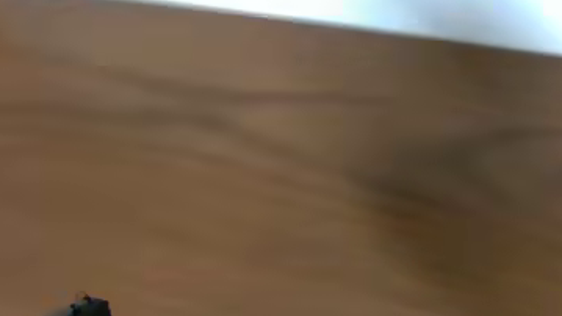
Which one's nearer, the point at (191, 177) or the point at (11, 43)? The point at (191, 177)
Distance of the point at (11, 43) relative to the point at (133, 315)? 296 millimetres
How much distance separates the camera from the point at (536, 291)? 301 millimetres
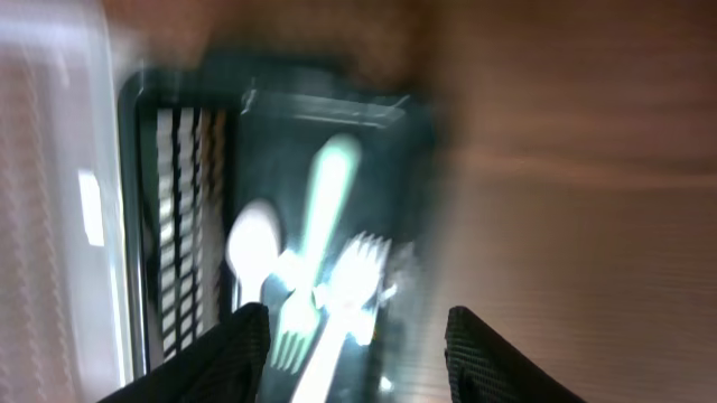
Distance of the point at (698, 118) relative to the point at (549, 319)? 155 millimetres
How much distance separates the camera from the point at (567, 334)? 255 millimetres
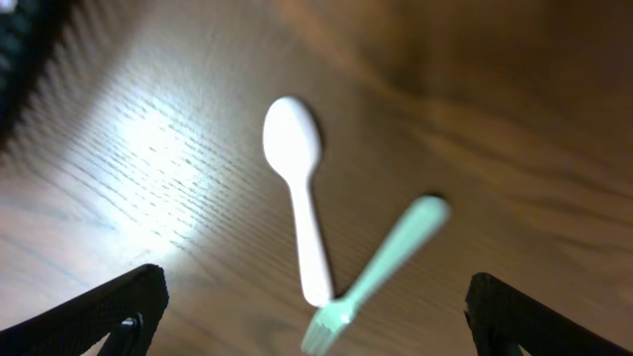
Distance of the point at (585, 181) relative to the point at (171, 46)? 279 millimetres
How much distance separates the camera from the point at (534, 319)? 68 millimetres
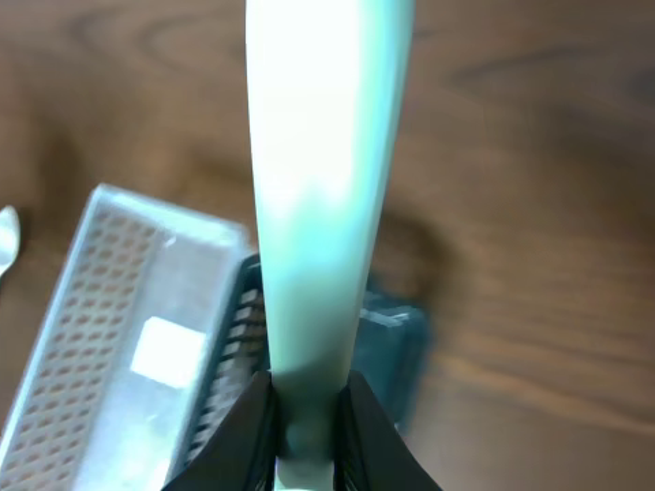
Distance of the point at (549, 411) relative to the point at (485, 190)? 168 millimetres
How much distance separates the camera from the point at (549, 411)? 323 millimetres
